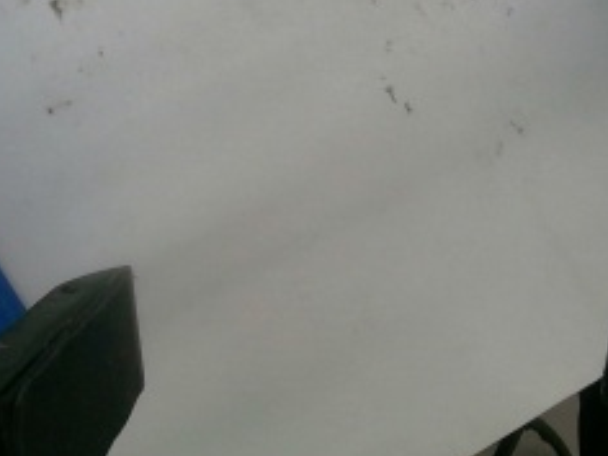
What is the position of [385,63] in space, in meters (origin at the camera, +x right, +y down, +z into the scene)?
(0.036, -0.072, 0.249)

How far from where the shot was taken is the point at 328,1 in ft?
0.812

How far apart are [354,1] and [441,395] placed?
0.589 ft

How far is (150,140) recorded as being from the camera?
23.9 centimetres

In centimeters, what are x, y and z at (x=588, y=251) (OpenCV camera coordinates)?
(13.3, 1.1, 25.7)

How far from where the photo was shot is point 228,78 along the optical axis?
243mm

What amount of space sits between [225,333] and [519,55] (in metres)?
0.181

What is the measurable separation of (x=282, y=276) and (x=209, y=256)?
0.032 metres

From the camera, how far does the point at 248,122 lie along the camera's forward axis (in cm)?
24.3

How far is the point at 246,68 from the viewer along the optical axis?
0.799 feet

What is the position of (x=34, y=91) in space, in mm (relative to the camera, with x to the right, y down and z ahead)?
(-111, -56, 235)

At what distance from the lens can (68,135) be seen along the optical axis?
0.236 m

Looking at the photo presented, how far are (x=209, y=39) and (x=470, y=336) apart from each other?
0.569 ft

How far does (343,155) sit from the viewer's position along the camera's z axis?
9.72 inches

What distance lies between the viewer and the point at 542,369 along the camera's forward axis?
0.833 feet

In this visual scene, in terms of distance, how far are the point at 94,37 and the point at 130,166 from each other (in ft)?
0.181

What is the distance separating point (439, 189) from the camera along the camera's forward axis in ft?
0.822

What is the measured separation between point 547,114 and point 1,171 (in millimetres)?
239
